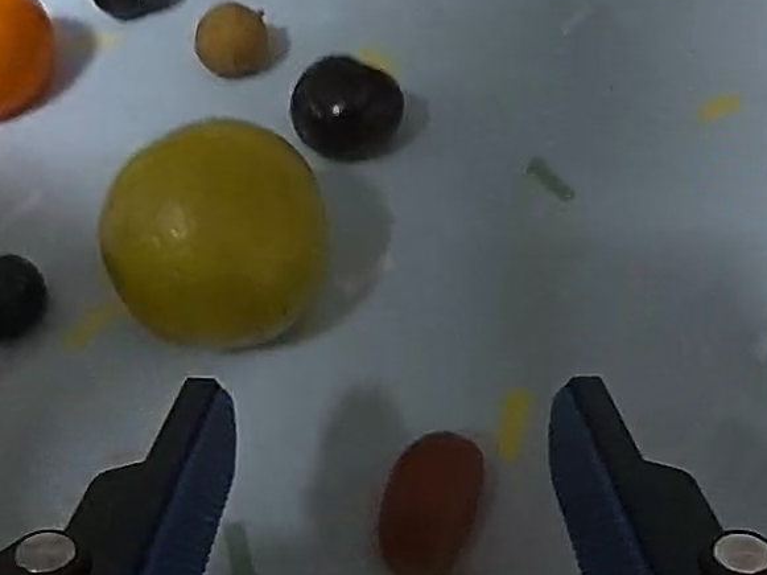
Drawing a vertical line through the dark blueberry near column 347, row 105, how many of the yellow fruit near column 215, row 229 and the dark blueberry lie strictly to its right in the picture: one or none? none
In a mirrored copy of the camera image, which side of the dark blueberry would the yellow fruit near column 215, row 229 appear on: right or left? right
